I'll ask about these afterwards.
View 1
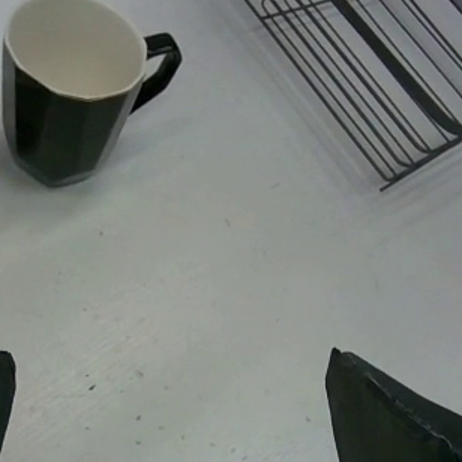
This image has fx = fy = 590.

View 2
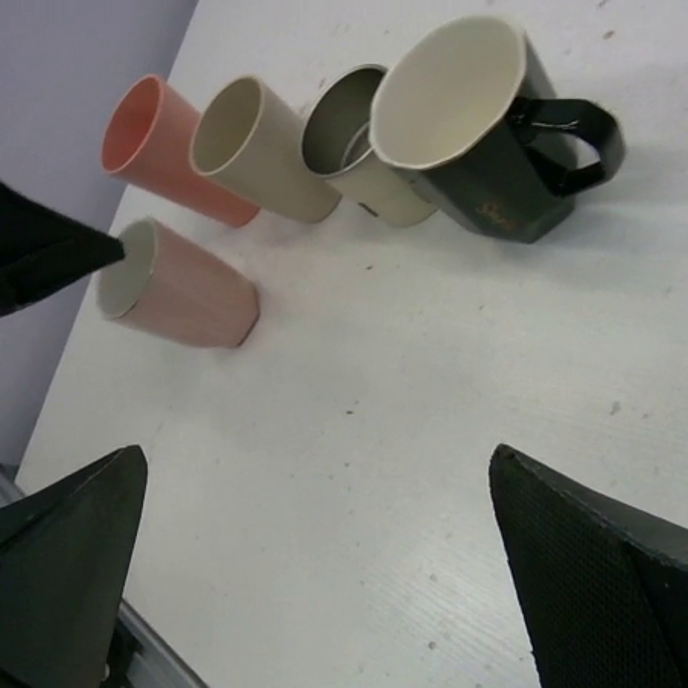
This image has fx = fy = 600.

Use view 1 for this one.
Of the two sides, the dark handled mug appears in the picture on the left.
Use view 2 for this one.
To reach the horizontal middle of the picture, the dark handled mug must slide left.
